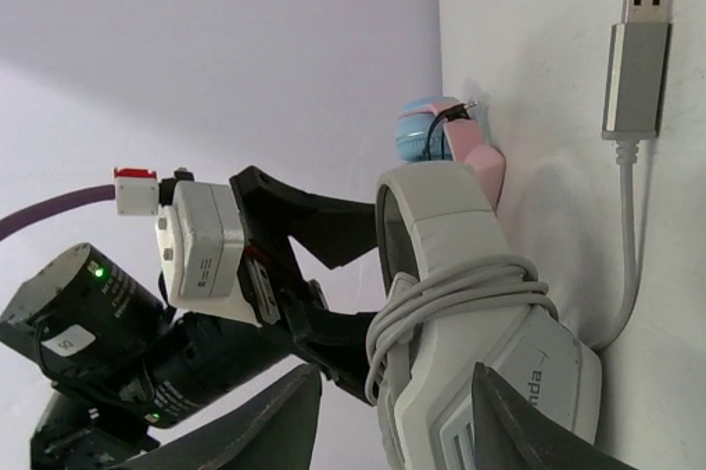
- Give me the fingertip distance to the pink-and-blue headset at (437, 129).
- roughly 15.9 inches
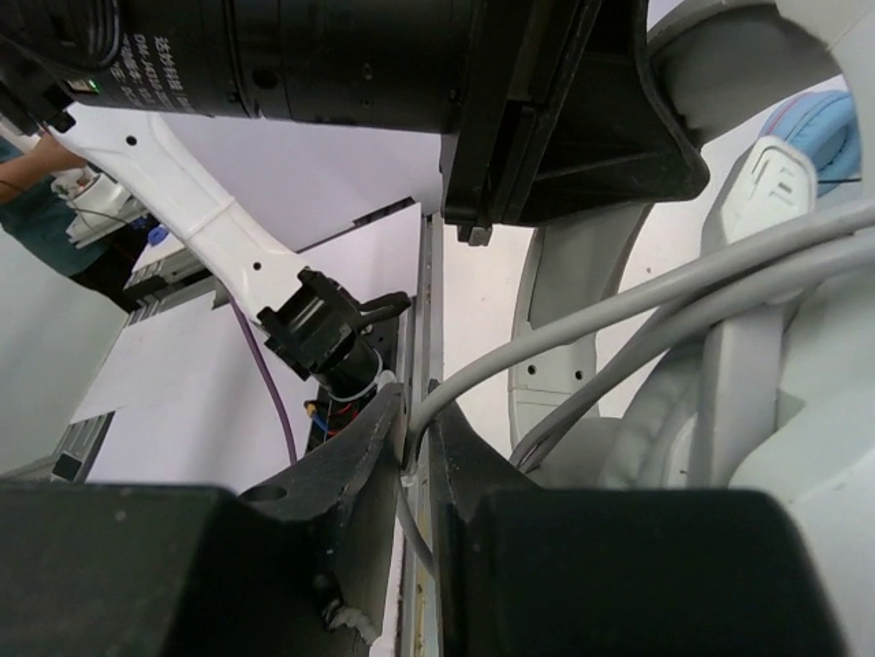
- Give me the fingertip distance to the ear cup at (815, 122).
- roughly 16.8 inches
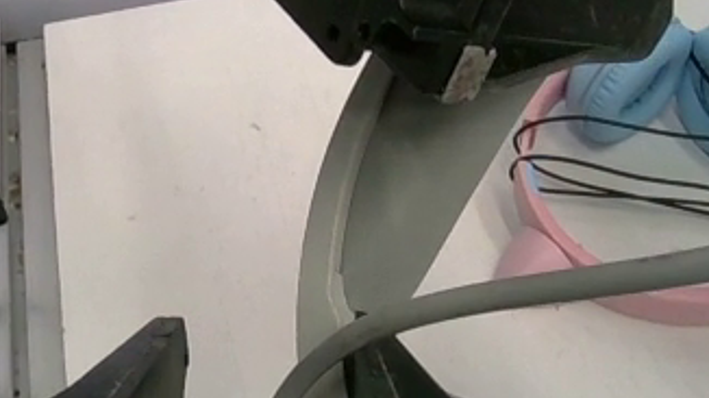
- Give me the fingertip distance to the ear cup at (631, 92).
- roughly 16.0 inches
